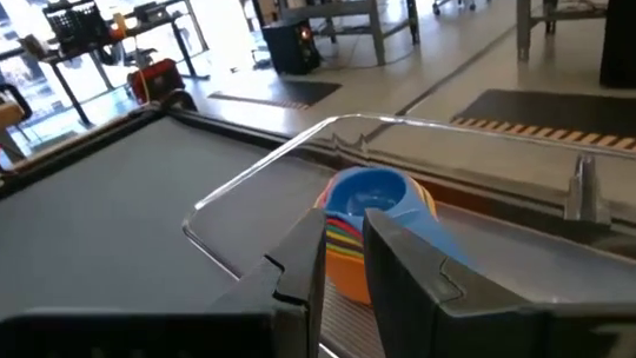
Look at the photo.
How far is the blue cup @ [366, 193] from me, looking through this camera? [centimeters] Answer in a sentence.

The blue cup @ [366, 193] lies at roughly 27 cm from the camera.

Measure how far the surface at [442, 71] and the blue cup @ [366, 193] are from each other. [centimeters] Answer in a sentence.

In the real scene, the surface at [442, 71] and the blue cup @ [366, 193] are separated by 315 cm, point to point.

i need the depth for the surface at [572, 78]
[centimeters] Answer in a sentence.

From where the picture was taken, the surface at [572, 78] is about 248 cm away.

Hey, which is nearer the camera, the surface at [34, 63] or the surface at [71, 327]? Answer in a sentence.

When the surface at [34, 63] and the surface at [71, 327] are compared by distance to the camera, the closer is the surface at [71, 327].

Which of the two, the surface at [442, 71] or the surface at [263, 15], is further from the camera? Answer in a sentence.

Ranking the surface at [442, 71] and the surface at [263, 15] by depth, the farther comes out as the surface at [263, 15].

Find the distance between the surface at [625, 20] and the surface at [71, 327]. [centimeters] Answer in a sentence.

The surface at [71, 327] lies at a distance from the surface at [625, 20] of about 265 cm.

